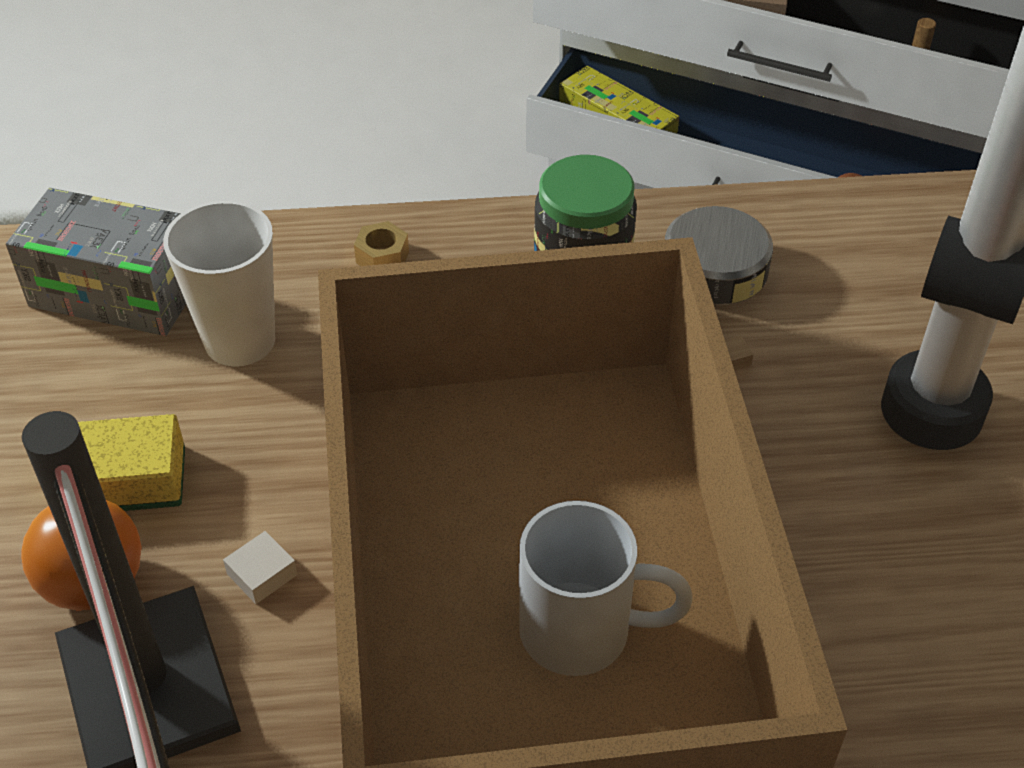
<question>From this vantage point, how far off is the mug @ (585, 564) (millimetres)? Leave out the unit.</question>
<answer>903</answer>
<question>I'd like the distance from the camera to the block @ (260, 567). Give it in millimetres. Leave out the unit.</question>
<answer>917</answer>
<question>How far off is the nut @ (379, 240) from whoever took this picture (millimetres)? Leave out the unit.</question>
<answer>1140</answer>
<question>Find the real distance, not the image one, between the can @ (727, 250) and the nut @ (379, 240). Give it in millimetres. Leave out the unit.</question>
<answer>280</answer>
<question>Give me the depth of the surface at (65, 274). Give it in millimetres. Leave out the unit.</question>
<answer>1057</answer>
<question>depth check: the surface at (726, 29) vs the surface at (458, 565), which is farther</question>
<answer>surface at (726, 29)</answer>
